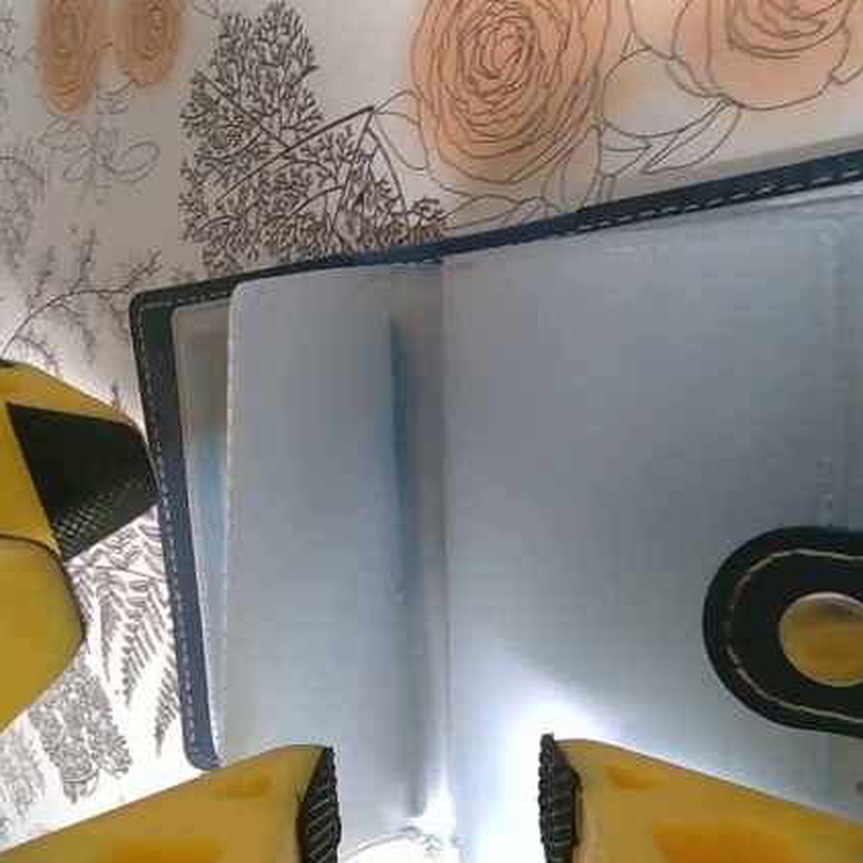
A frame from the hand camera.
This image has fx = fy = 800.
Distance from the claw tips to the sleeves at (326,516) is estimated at 1.7 in.
